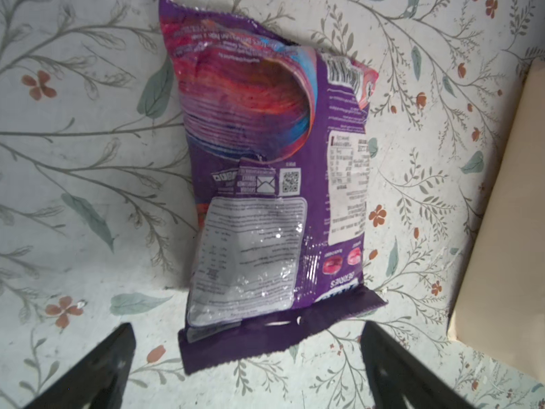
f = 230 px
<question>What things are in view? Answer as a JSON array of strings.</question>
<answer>["purple packet", "floral-patterned surface", "beige object", "gripper fingers"]</answer>
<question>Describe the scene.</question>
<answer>A shiny purple packet with printed labels lies on a pale surface patterned with leaves and small orange flowers. A plain beige object is partly visible at the right edge. Two dark, blurry gripper fingers reach in from the bottom.</answer>
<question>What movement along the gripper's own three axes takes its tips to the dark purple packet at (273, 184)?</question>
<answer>Move the gripper 1.3 cm to the right, 4.9 cm up and 3.6 cm forward.</answer>
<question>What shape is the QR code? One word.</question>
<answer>Square</answer>
